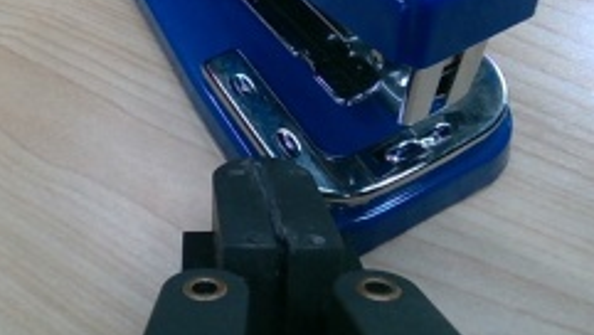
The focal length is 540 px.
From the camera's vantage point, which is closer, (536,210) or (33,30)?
(536,210)

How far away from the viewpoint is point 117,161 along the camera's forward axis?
122 mm

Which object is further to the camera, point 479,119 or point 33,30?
point 33,30

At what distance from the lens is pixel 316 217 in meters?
0.08

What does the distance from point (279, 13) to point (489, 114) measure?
0.05 metres

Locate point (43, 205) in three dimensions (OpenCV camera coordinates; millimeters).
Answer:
(-58, 9, 115)

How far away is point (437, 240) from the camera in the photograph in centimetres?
11.5

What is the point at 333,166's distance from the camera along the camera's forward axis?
0.11 meters

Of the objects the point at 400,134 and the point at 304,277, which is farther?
the point at 400,134

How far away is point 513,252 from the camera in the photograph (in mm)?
114

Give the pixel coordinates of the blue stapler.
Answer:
(333, 18)

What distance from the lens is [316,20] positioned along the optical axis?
12.3 centimetres

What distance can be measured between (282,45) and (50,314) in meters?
0.08

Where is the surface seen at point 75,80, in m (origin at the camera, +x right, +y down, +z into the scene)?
(-0.059, -0.023, 0.135)

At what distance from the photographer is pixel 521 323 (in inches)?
4.18

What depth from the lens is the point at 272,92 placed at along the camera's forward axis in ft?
0.38

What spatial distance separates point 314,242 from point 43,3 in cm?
12.4
